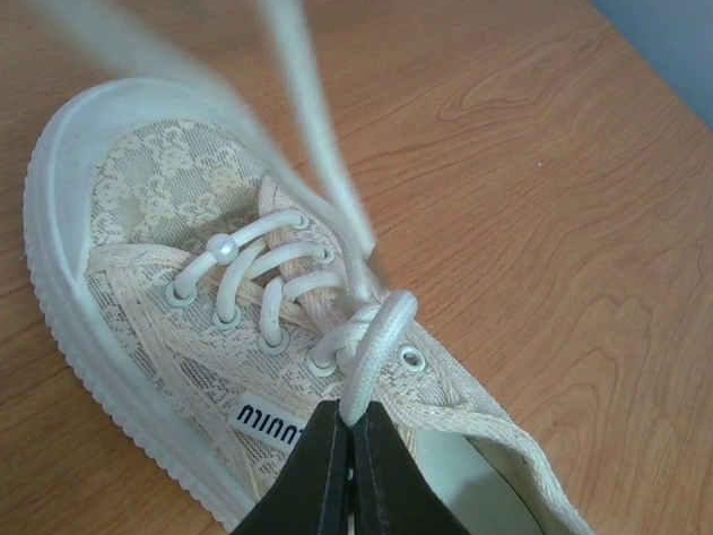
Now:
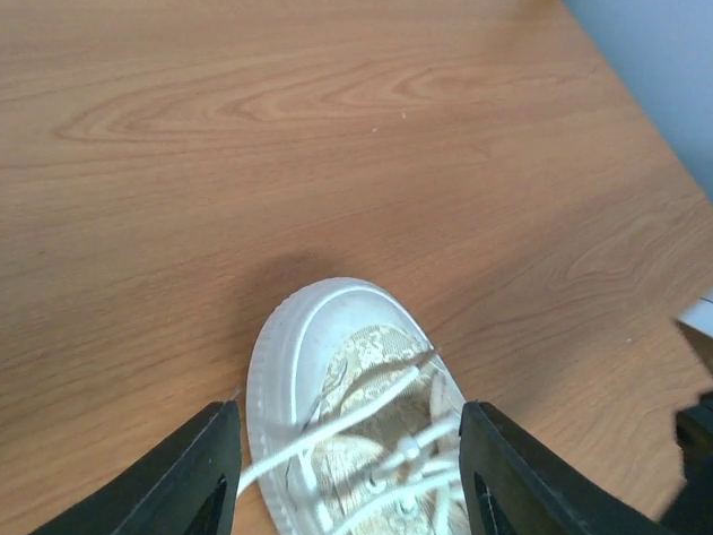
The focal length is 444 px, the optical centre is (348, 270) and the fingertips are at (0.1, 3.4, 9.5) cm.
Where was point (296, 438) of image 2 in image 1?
[60, 257]
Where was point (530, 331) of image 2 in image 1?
[422, 161]
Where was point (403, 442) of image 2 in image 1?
[214, 240]
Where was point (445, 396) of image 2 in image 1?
[279, 193]
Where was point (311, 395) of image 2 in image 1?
[75, 200]
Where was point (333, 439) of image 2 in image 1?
[114, 248]
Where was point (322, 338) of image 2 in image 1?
[87, 134]
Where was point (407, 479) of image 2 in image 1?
[225, 284]
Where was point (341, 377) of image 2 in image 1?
[125, 180]
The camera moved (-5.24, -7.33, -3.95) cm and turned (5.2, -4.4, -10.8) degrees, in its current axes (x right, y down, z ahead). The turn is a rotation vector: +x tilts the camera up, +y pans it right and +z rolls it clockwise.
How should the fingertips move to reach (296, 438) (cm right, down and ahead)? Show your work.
Same point in image 1: (60, 257)
Lens distortion: small
Corrected for the turn = (60, 257) rotated by (-5.2, 4.4, 10.8) degrees = (110, 249)
Shift in y = 249 - 438 = -189 px
Pixels from centre = 249 - 270 = -21 px
Depth = (focal length × move down - pixels from centre × move ahead) / shift = (444 × (-7.33) - (-21) × (-3.95)) / (-189) = (-3254.52 - 82.95) / (-189) = -3337.47 / (-189) = 17.7 cm
Right of the camera = (x - centre x) × depth / focal length = (296 - 348) × 17.7 / 444 = -2.1 cm
Down from the camera = (y - centre y) × depth / focal length = (438 - 270) × 17.7 / 444 = 6.7 cm
From the fingertips = (right, down, depth) - fingertips = (-2.1, 6.7, 17.7) - (0.1, 3.4, 9.5) = (-2.2, 3.3, 8.2) cm
Between the fingers? no
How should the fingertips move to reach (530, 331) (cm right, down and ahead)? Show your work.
Same point in image 1: (422, 161)
Lens distortion: small
Corrected for the turn = (422, 161) rotated by (-5.2, 4.4, 10.8) degrees = (471, 220)
Shift in y = 220 - 331 = -111 px
Pixels from centre = 220 - 270 = -50 px
Depth = (focal length × move down - pixels from centre × move ahead) / shift = (444 × (-7.33) - (-50) × (-3.95)) / (-111) = (-3254.52 - 197.5) / (-111) = -3452.02 / (-111) = 31.1 cm
Right of the camera ≈ 12.9 cm
Down from the camera ≈ 4.3 cm
From the fingertips = (right, down, depth) - fingertips = (12.9, 4.3, 31.1) - (0.1, 3.4, 9.5) = (12.8, 0.9, 21.6) cm
Between the fingers? no
